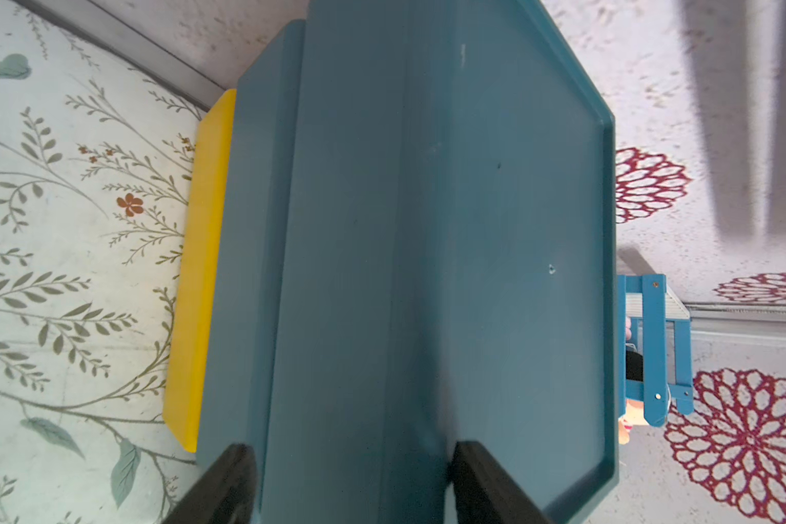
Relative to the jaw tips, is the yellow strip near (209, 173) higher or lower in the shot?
The yellow strip near (209, 173) is higher in the shot.
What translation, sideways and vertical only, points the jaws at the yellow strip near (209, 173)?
Shift 9.2 centimetres left and 4.1 centimetres up.
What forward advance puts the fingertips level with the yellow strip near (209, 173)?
14.7 centimetres forward.
